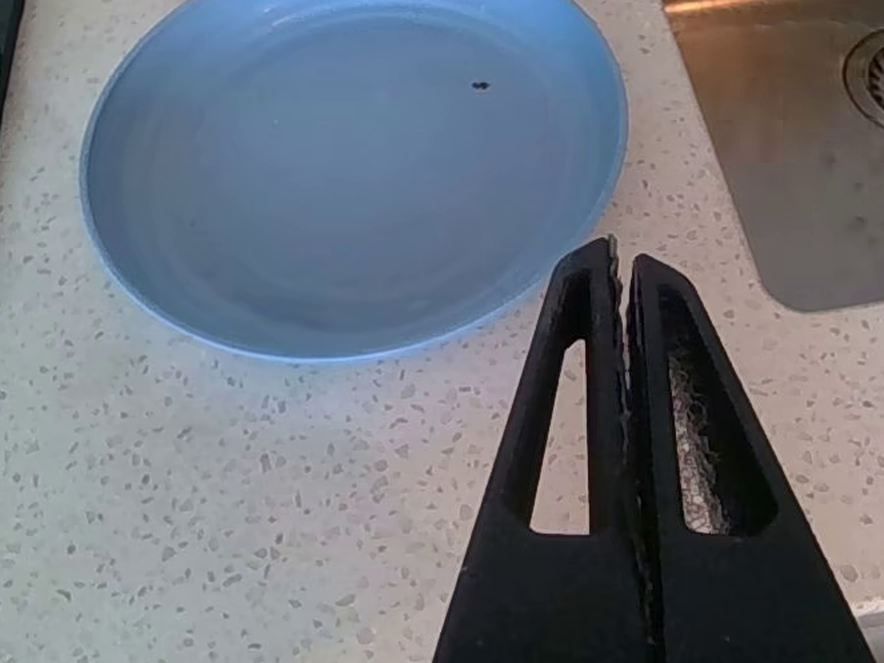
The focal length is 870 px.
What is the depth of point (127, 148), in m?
0.326
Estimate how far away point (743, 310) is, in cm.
30.9
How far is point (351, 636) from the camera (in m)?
0.259
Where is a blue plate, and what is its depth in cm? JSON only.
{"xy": [354, 143], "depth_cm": 34.6}
